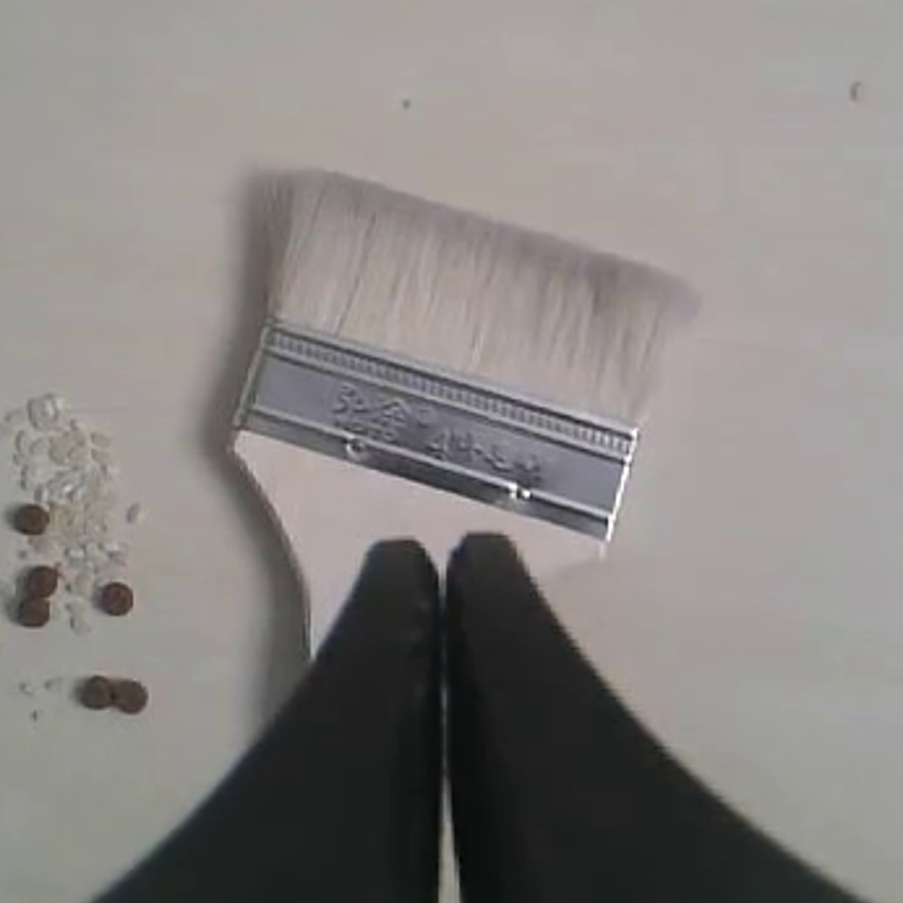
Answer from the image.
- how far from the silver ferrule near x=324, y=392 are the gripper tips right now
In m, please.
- 0.192 m
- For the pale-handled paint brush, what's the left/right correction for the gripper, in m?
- right by 0.008 m
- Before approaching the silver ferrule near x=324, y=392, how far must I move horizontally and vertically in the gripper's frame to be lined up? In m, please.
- left by 0.023 m and down by 0.061 m
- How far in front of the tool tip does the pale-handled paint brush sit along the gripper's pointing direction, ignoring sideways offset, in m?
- 0.181 m
